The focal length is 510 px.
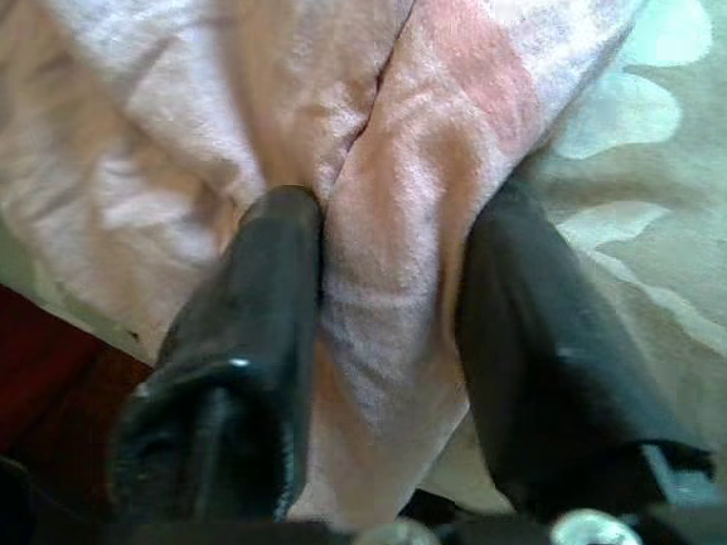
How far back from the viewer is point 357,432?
0.094 meters

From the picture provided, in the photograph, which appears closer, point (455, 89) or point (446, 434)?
point (455, 89)

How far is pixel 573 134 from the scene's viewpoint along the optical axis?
3.26 inches

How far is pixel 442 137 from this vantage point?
0.241ft

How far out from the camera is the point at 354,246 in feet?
0.263

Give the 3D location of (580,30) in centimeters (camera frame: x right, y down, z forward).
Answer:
(3.3, -3.7, 7.3)

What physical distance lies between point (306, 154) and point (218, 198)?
0.028 metres

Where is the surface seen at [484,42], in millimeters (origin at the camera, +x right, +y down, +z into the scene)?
(18, -33, 71)

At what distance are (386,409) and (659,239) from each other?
56 millimetres

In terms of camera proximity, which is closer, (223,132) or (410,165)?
(410,165)

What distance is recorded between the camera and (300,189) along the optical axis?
0.087 meters

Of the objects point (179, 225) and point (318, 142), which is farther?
point (179, 225)

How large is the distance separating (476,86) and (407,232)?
0.024 metres

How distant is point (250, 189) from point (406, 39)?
0.130ft

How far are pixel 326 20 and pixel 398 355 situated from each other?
0.204ft

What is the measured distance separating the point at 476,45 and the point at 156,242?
82mm

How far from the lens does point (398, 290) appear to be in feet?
0.254

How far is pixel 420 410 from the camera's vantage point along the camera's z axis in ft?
0.300

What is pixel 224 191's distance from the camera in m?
0.101

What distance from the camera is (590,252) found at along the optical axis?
83mm

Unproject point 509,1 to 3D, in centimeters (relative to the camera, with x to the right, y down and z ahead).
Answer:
(2.1, -3.9, 7.0)
